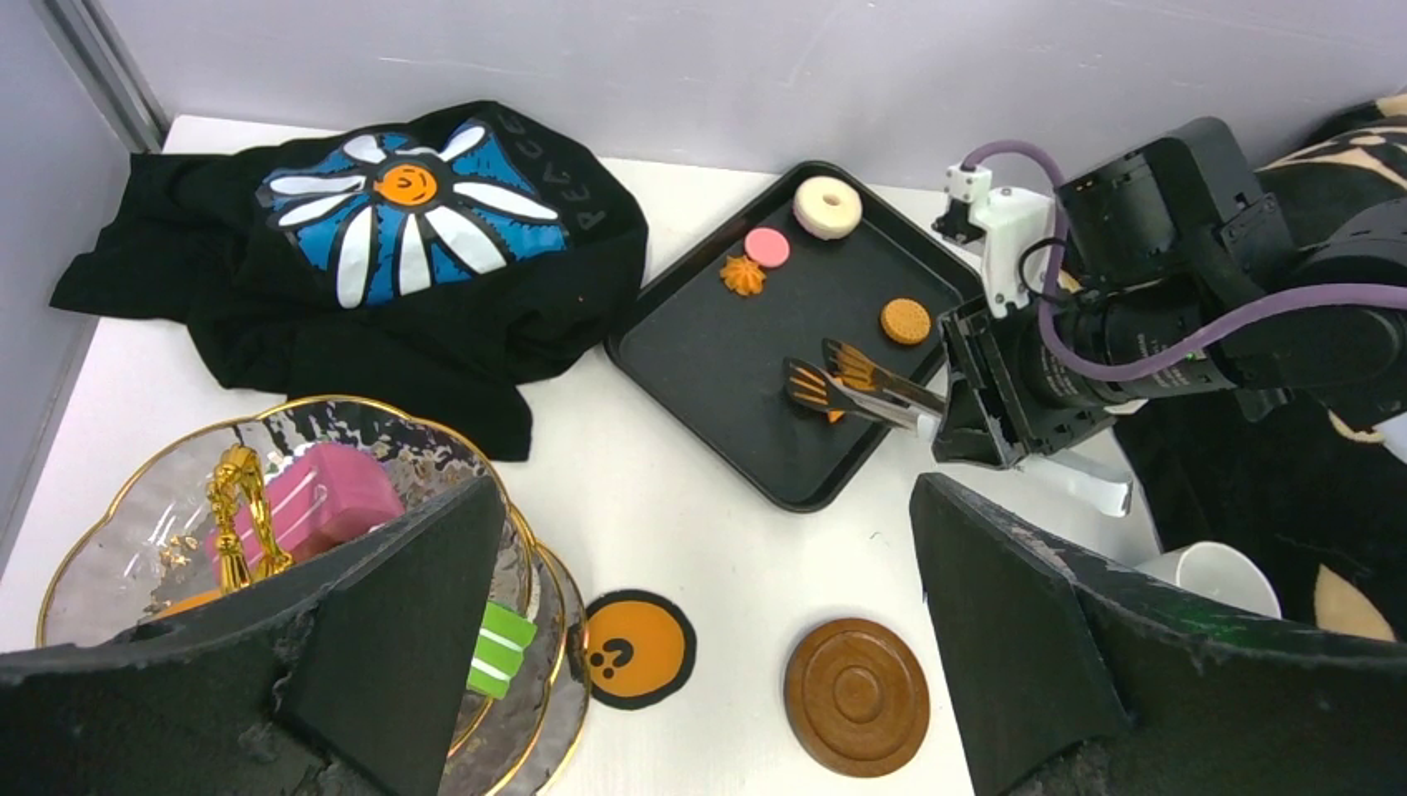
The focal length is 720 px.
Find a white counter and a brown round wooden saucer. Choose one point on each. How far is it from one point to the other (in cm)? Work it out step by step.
White counter: at (730, 556), depth ≈ 55.6 cm
Brown round wooden saucer: at (856, 695), depth ≈ 52.0 cm
Gap in the image plane ≈ 13.1 cm
Depth gap = 55.6 − 52.0 = 3.6 cm
Straight-line distance = √(gap in the image plane² + depth gap²) = √(13.1² + 3.6²) = 13.6 cm
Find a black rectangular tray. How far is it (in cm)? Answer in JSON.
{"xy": [730, 357], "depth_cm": 63.7}
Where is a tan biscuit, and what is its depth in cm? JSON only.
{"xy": [905, 320], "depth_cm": 68.6}
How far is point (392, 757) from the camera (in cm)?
9.7
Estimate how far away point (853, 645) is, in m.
0.534
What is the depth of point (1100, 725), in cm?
7.8
